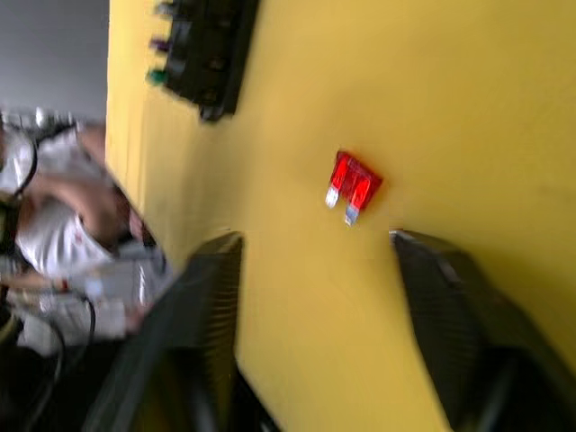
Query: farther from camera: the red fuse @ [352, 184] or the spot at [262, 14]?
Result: spot at [262, 14]
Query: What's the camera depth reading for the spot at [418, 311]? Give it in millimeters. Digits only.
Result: 88
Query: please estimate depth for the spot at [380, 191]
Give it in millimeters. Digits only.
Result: 108
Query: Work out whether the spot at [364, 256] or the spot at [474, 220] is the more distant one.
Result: spot at [364, 256]
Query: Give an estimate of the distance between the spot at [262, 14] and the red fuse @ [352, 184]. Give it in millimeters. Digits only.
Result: 103
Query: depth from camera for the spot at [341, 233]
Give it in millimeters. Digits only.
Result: 122
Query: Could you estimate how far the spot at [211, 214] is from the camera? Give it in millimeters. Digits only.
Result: 217
